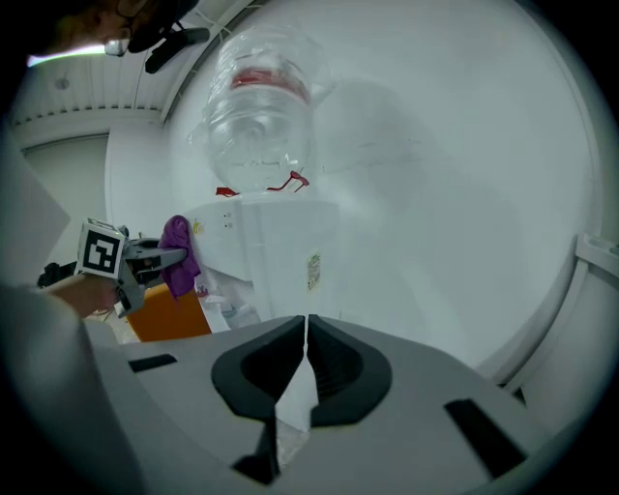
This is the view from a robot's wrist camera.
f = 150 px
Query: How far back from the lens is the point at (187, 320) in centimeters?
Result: Around 63.7cm
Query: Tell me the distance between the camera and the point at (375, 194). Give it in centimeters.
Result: Around 40.5cm
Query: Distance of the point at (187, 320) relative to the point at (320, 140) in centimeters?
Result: Around 110.8cm
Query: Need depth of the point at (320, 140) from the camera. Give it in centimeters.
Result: Around 44.2cm
